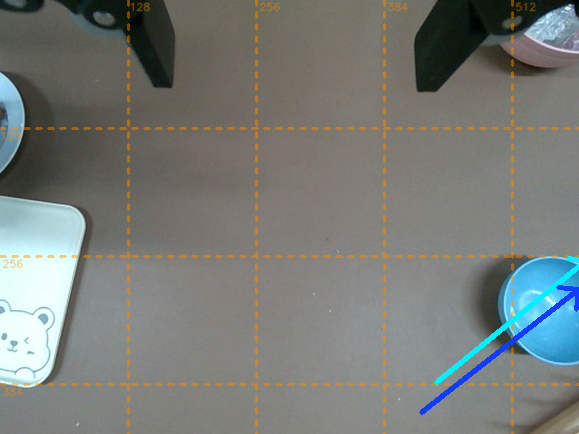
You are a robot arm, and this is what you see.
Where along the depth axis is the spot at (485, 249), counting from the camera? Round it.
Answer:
60 cm
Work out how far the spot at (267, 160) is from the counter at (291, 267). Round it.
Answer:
17 cm
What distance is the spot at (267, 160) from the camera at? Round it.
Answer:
62 cm
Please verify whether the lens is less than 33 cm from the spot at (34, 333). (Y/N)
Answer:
N
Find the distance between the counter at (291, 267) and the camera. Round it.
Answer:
59 cm
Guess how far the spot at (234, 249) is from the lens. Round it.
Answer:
60 cm
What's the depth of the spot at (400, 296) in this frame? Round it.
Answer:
59 cm
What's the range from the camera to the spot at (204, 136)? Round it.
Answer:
63 cm
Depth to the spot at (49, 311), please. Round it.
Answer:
58 cm
